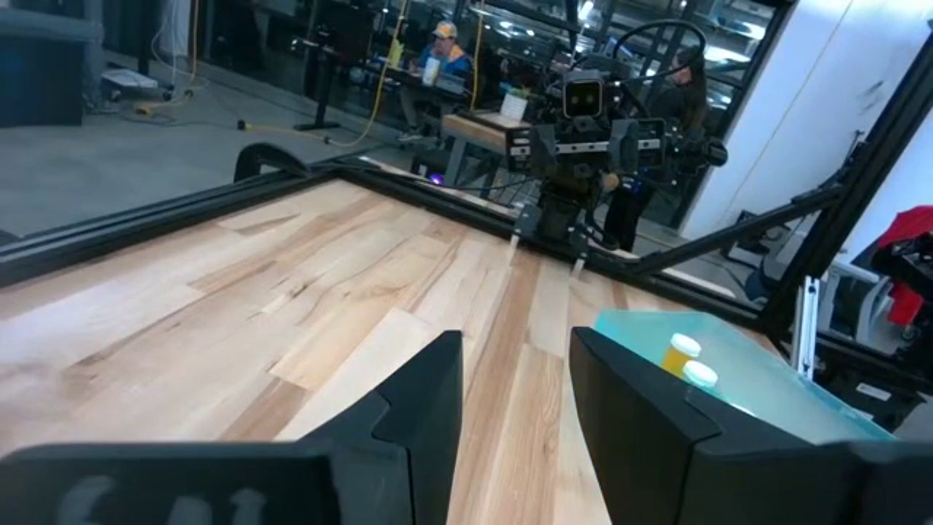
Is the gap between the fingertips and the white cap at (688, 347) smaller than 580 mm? Yes.
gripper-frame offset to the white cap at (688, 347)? Right 192 mm, down 165 mm and forward 292 mm.
